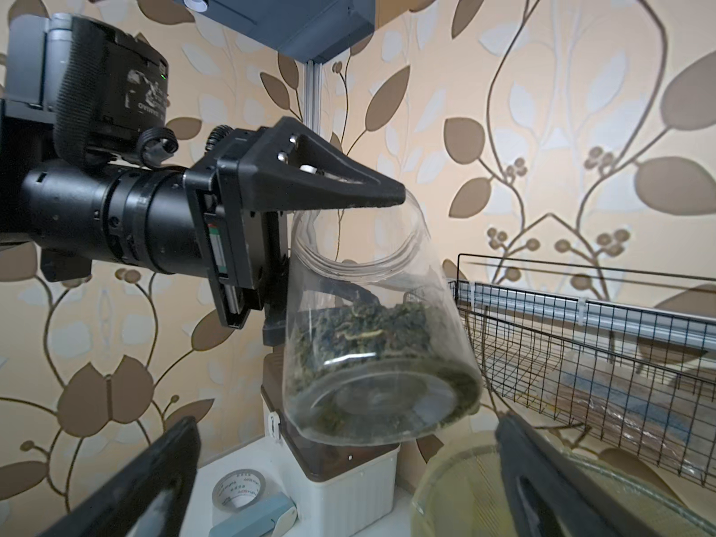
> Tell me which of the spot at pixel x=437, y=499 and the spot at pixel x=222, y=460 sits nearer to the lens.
The spot at pixel x=437, y=499
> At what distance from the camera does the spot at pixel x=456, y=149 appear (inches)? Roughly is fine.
23 in
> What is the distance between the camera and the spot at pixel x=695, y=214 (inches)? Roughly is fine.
14 in
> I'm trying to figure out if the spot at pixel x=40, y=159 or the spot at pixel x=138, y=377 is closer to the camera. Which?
The spot at pixel x=40, y=159
